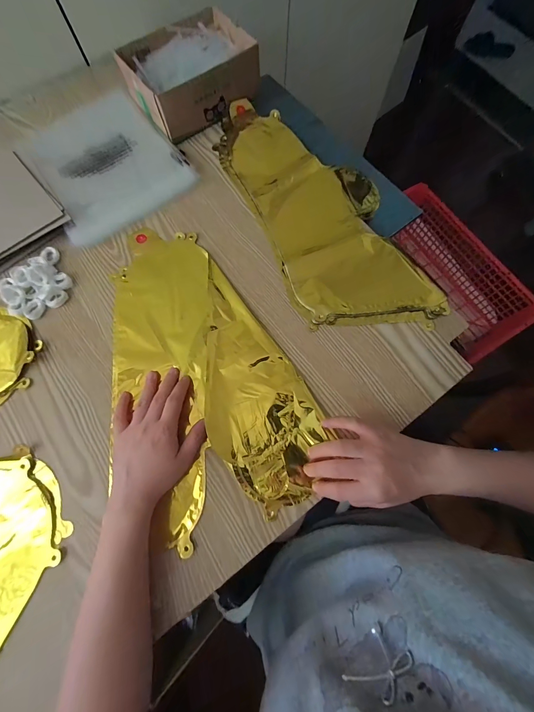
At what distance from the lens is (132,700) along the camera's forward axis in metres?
0.253

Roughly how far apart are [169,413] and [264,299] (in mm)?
193

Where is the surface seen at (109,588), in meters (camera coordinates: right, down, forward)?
(-0.148, 0.218, 0.267)

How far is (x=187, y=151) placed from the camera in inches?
18.25

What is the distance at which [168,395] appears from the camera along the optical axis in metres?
0.332

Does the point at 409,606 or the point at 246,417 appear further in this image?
the point at 246,417

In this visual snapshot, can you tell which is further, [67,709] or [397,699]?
[67,709]

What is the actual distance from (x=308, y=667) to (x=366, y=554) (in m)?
0.106

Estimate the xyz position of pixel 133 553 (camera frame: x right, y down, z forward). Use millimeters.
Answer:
(-132, 195, 281)

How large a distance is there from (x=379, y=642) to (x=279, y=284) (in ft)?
1.216

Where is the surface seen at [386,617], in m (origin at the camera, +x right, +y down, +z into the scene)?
(0.092, 0.201, 0.218)

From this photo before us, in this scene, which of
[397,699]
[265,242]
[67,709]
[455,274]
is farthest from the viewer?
[455,274]

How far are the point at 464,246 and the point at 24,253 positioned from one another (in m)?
0.954

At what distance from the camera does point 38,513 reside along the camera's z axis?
317 millimetres

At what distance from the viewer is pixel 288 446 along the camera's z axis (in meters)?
0.335

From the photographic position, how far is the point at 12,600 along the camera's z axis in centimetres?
29.8

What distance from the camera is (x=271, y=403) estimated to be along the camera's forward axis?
1.140ft

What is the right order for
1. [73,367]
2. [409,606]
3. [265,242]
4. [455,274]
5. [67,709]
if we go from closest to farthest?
[409,606] → [67,709] → [73,367] → [265,242] → [455,274]

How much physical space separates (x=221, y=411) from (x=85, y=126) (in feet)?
1.744

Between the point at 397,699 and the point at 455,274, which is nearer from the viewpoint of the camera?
the point at 397,699

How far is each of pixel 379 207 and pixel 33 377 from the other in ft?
1.841

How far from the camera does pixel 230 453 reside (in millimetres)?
331

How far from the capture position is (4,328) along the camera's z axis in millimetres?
372
